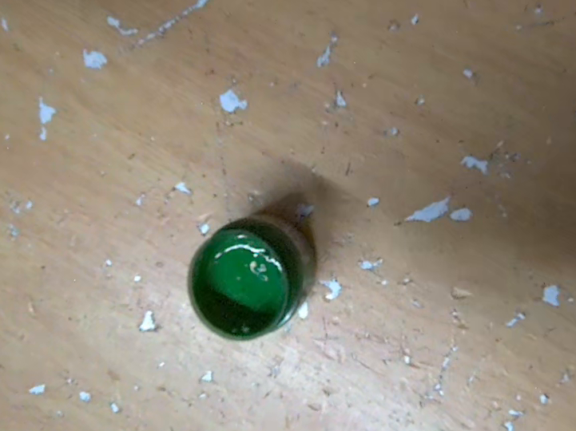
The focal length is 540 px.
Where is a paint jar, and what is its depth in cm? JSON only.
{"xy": [252, 266], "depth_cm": 15.1}
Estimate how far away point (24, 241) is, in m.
0.194
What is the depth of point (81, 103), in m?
0.183
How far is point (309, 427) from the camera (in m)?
0.189
